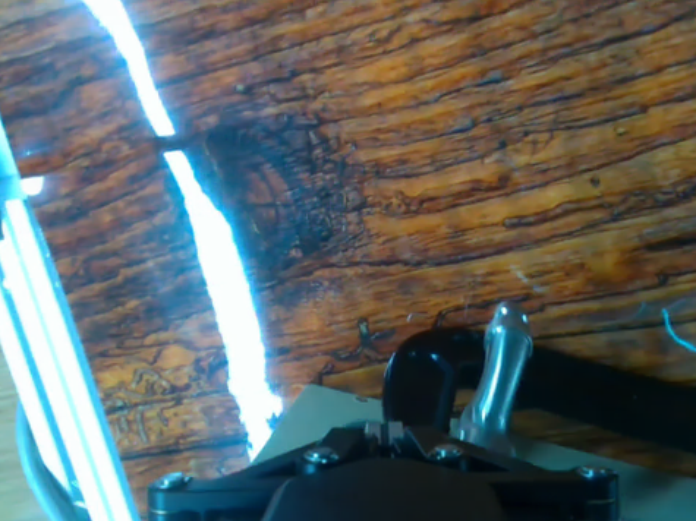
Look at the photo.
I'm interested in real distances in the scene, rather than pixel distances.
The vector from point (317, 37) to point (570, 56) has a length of 16cm.
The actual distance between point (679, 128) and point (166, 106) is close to 32cm.
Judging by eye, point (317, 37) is 42cm from the camera.
